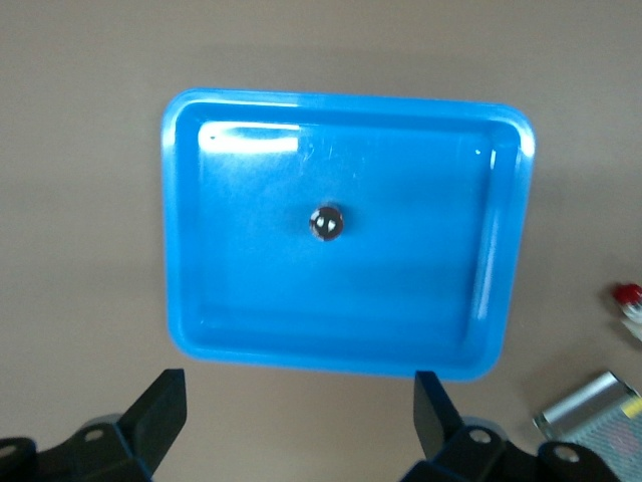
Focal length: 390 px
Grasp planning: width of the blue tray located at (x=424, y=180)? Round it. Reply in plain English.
From the image, the width of the blue tray located at (x=424, y=180) is estimated at 13 in.
